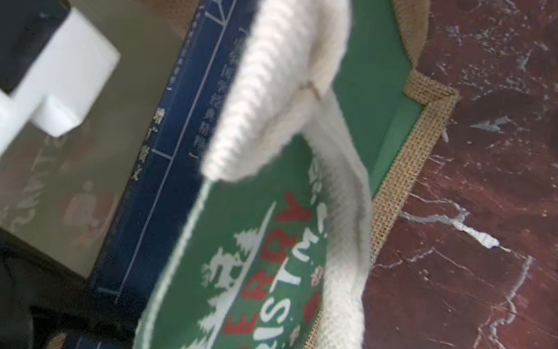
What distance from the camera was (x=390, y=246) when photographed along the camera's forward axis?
11.66 inches

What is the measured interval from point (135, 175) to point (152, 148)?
0.01m

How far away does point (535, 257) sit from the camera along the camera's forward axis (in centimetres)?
28.2

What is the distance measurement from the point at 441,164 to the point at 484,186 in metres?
0.02

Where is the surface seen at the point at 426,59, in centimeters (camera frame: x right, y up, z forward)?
(8.2, 6.6, 30.5)

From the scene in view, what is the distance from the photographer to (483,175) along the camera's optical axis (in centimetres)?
29.1

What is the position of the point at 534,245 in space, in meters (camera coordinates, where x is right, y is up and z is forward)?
(0.121, -0.031, 0.283)

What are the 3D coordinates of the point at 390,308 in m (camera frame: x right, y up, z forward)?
(0.056, -0.069, 0.292)

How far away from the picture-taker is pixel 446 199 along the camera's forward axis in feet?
0.96

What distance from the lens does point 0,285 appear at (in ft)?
0.34

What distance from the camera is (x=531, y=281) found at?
0.28 m

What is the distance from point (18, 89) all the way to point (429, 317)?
0.25 metres

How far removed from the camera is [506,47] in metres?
0.30

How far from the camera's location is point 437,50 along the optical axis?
0.999 ft

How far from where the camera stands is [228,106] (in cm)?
7.2
